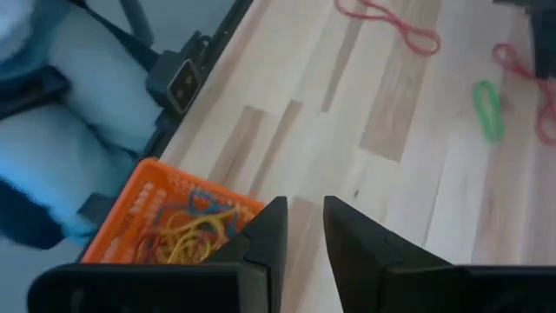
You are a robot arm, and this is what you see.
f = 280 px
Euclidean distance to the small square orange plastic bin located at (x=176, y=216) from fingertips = 18.9 centimeters.
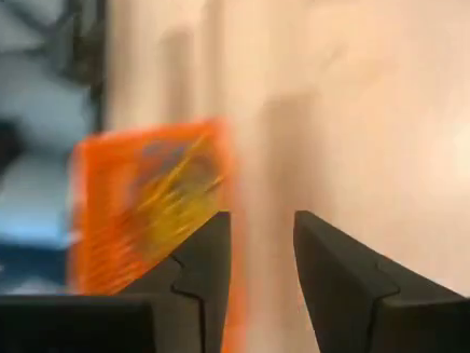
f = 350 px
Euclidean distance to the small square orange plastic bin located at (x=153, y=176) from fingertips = 18.5 centimeters.
